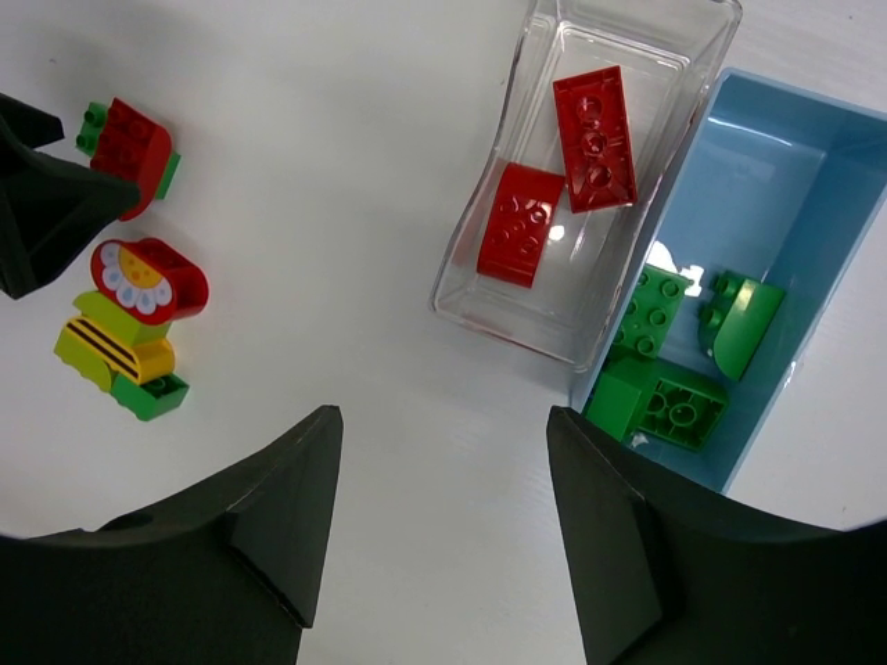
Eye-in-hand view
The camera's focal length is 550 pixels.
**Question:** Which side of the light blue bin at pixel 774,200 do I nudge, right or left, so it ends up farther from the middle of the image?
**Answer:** left

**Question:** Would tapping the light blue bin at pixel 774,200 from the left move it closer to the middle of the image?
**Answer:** no

